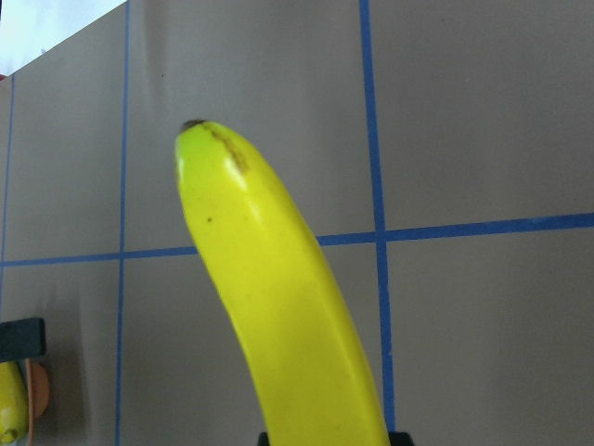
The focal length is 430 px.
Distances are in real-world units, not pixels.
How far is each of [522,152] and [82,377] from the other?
66.0 centimetres

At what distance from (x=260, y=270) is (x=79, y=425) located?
663mm

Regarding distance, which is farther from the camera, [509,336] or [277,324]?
[509,336]

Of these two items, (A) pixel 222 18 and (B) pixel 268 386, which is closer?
(B) pixel 268 386

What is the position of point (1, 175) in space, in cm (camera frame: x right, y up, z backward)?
(-61.1, 9.6, -88.1)

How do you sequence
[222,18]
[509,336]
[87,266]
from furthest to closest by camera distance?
[87,266] > [222,18] > [509,336]

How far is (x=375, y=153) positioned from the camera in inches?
15.85

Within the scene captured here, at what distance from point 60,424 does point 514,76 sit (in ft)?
2.535

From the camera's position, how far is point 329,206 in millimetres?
427

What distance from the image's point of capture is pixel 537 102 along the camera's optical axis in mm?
329

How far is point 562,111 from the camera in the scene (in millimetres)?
318

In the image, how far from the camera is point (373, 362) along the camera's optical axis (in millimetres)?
385

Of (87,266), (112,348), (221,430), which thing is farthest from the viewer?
(87,266)

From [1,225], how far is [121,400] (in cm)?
50.5

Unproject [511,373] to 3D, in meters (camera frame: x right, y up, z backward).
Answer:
(0.162, -0.114, -0.323)

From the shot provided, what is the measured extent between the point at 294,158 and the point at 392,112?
0.373 feet

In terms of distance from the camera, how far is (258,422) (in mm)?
455

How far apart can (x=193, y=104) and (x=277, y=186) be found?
44.9 cm

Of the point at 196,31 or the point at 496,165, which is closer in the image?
the point at 496,165

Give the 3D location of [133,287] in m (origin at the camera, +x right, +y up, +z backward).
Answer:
(-0.229, -0.092, -0.596)

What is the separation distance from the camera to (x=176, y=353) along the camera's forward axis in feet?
1.757

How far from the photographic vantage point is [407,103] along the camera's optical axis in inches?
15.31

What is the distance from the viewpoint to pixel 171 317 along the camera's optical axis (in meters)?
0.547
